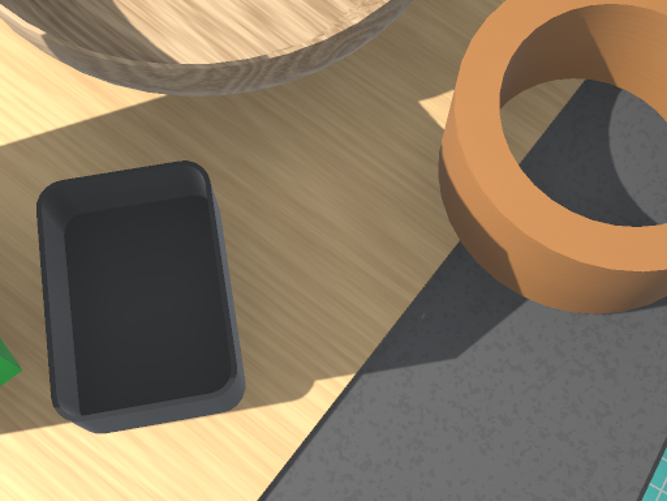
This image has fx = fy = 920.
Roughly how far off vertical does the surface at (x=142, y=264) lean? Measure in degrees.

90

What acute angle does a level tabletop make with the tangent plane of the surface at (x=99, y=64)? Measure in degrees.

88

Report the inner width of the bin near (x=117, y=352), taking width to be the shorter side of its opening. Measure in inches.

2.1

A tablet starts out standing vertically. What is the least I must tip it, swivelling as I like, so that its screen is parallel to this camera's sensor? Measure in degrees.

71

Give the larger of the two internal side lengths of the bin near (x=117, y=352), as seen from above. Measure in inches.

3.0

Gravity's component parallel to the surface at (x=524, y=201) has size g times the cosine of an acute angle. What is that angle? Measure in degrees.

90

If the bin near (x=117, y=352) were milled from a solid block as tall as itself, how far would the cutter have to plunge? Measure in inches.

1.0

